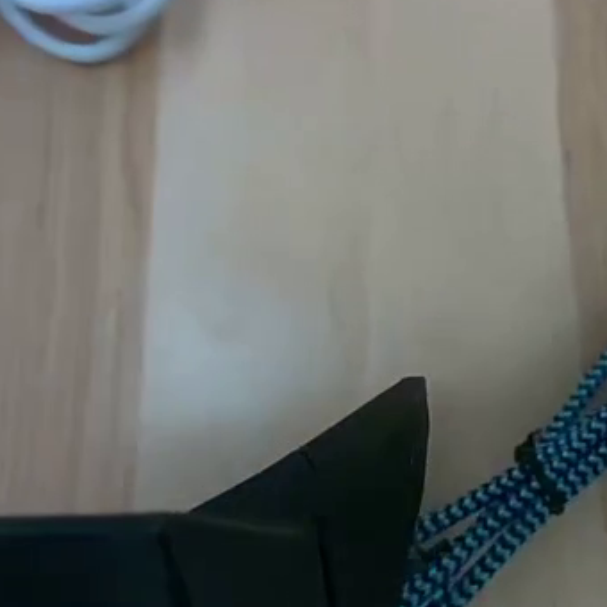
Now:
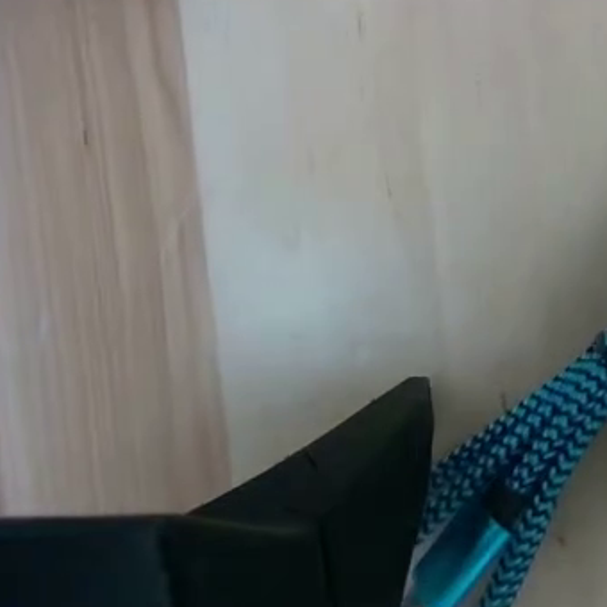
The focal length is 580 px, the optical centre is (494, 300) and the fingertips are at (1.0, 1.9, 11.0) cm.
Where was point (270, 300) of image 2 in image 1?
[197, 384]
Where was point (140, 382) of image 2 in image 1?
[48, 452]
